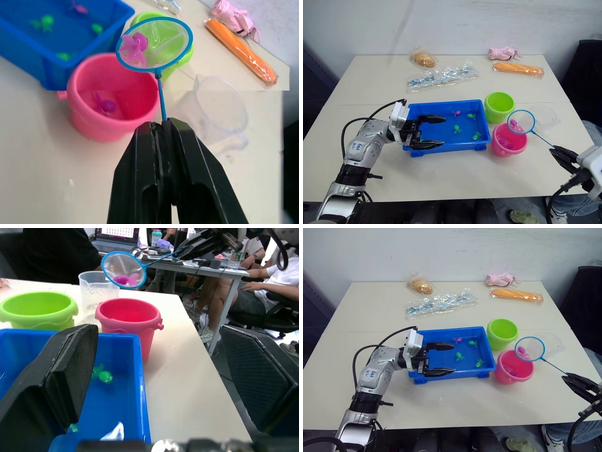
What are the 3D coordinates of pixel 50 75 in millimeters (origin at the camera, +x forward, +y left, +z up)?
(241, 132, 46)

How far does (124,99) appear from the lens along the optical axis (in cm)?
27.7

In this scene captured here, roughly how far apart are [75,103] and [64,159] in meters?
0.08

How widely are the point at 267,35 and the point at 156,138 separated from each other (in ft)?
2.63

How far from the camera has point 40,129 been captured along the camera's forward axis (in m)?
0.23

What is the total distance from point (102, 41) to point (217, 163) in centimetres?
24.2

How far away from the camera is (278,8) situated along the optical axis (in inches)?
24.35

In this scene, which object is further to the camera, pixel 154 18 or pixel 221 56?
pixel 221 56

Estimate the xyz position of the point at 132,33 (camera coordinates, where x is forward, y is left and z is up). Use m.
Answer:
(0.194, 0.018, 0.082)

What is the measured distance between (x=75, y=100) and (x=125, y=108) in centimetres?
8.8

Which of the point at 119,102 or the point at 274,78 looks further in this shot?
the point at 274,78

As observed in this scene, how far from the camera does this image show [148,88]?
0.24 meters

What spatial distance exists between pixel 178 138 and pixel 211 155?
0.01 meters

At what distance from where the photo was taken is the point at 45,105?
0.25 m

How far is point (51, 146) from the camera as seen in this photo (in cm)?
23.1

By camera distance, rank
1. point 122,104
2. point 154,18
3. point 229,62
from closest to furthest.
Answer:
point 154,18 → point 122,104 → point 229,62

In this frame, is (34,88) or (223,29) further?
(223,29)

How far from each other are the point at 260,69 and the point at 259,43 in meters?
0.18

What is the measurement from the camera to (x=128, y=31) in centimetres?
19.5

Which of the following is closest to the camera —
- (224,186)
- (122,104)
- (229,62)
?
(224,186)

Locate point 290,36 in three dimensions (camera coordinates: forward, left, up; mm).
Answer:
(650, -508, 267)

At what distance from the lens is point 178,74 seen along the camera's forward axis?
16.07 inches

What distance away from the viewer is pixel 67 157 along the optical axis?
23.1cm
